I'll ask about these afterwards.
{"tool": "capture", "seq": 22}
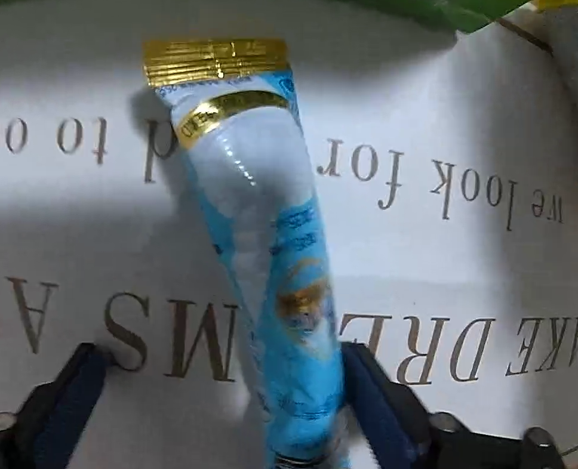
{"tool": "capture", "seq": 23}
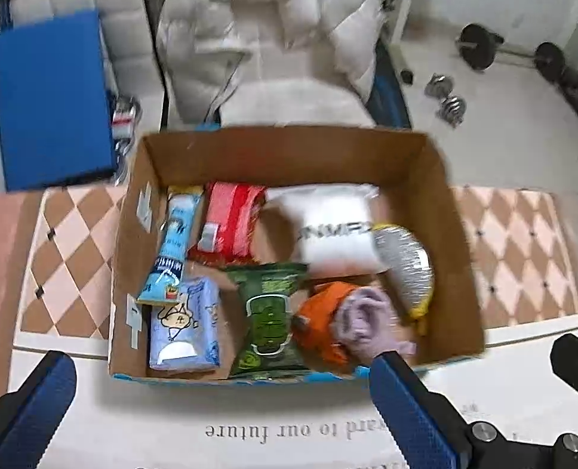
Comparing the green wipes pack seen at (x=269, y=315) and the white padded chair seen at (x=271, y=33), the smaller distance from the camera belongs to the green wipes pack.
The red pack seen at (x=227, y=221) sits 39.8 cm from the camera.
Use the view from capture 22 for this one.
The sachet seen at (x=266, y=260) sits 8.9 cm from the camera.
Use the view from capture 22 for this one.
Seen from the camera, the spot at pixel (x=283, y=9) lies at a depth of 10.0 cm.
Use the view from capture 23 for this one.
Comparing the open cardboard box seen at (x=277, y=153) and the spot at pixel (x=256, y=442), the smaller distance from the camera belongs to the spot at pixel (x=256, y=442).
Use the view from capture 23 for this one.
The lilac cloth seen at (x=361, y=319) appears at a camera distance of 32.4 cm.
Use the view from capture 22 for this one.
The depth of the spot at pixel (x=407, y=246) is 11.6 cm.
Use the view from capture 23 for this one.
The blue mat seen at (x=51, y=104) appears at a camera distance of 70.4 cm.
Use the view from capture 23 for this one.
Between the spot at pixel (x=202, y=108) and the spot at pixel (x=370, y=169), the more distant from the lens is the spot at pixel (x=202, y=108).
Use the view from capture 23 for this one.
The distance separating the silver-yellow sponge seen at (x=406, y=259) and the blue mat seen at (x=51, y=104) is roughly 83.0 cm.
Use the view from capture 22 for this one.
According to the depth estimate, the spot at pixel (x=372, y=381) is 9.3 cm from the camera.
